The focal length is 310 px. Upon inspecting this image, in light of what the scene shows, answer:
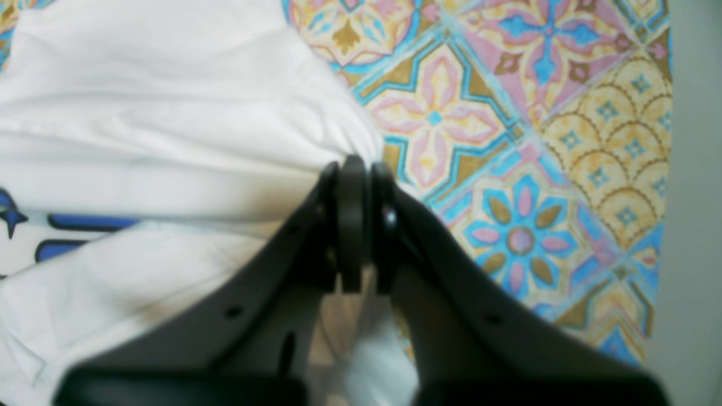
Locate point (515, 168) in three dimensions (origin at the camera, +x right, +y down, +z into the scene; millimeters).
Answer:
(93, -21, 187)

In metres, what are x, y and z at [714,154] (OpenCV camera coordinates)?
(0.223, -0.031, 0.191)

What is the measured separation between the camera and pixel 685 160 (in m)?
0.19

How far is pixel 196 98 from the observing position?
0.16 meters

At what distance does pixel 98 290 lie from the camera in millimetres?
156

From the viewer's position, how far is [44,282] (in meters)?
0.15

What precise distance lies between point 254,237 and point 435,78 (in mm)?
140

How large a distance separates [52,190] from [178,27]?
0.347 ft

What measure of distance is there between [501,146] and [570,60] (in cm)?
7.0

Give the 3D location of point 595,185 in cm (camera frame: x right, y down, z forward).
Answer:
(14.3, -1.1, 18.7)

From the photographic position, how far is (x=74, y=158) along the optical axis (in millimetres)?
155

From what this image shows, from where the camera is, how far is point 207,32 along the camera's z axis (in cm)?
16.2

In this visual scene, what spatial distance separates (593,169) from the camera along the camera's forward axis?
0.616ft

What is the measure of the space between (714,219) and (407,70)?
0.21 metres

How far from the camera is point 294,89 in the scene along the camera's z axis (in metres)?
0.16

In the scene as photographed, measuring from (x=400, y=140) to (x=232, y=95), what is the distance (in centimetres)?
9.6

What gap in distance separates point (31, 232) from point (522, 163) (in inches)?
10.82

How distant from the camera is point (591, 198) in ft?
0.61
